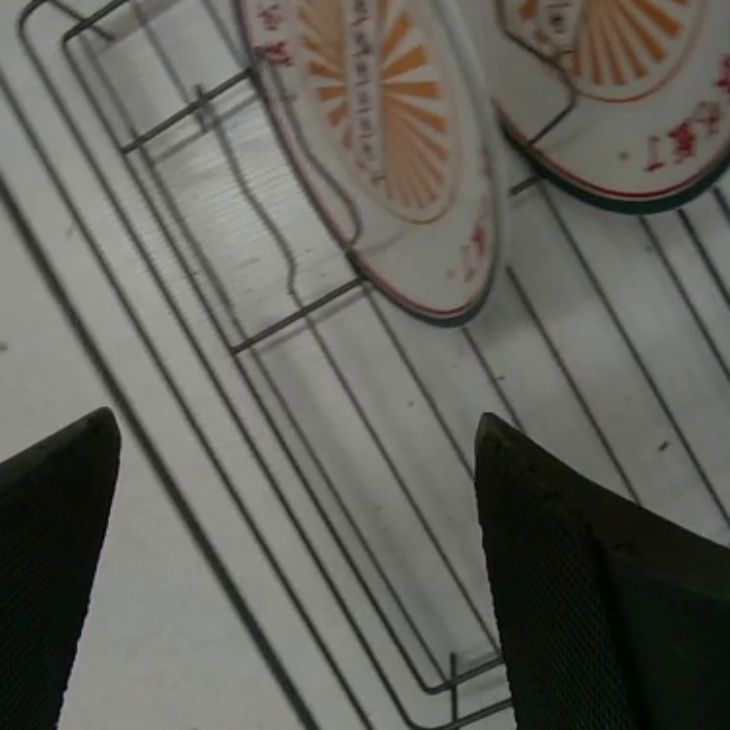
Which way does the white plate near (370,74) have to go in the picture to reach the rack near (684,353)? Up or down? down
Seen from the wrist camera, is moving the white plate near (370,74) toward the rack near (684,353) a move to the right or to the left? right
